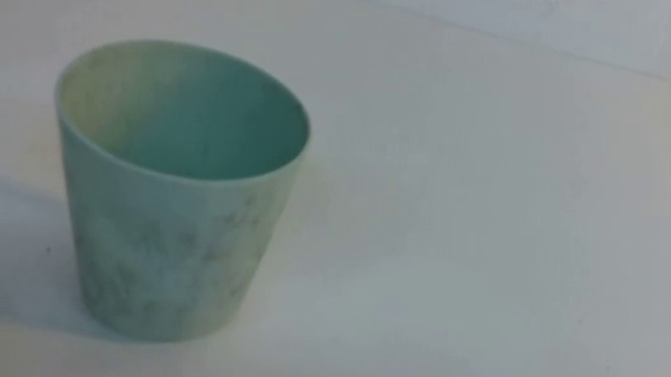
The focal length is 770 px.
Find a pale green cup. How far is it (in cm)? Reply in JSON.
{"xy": [172, 194], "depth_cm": 22.6}
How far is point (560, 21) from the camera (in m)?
0.597
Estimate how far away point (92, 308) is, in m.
0.289
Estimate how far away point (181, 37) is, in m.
0.458
